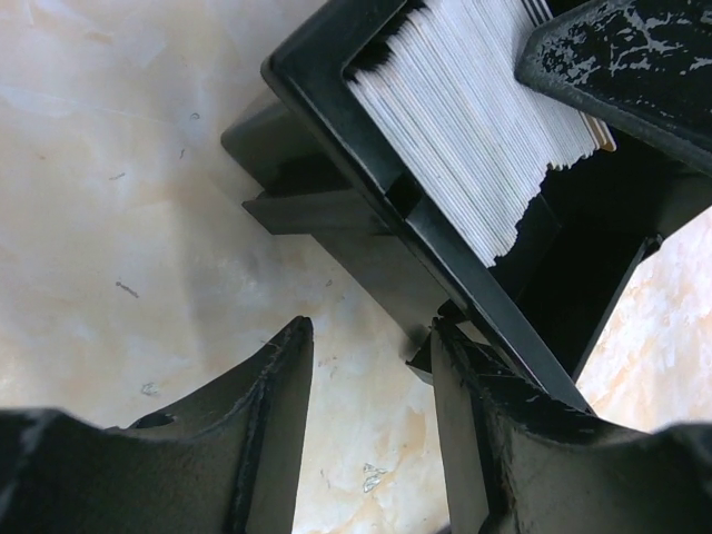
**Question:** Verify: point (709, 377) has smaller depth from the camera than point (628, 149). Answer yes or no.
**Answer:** no

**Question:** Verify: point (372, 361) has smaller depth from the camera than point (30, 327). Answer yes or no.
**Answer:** no

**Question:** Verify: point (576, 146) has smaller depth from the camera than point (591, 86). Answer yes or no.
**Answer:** no

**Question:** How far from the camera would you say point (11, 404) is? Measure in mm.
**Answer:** I'd estimate 128 millimeters.

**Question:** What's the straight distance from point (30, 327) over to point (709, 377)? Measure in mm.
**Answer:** About 425 millimeters apart.

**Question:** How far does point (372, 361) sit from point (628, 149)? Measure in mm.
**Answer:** The distance is about 129 millimeters.

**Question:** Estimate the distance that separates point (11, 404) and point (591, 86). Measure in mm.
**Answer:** 163 millimeters

